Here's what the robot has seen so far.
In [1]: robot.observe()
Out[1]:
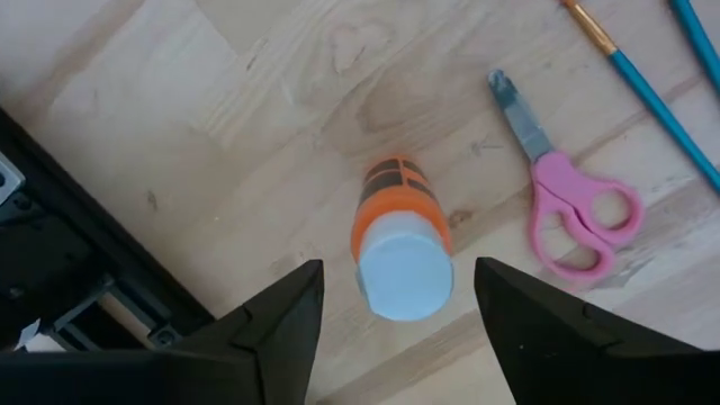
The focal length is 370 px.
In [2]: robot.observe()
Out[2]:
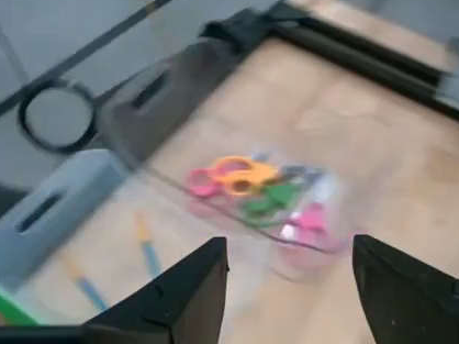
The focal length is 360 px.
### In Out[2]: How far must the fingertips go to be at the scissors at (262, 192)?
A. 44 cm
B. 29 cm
B

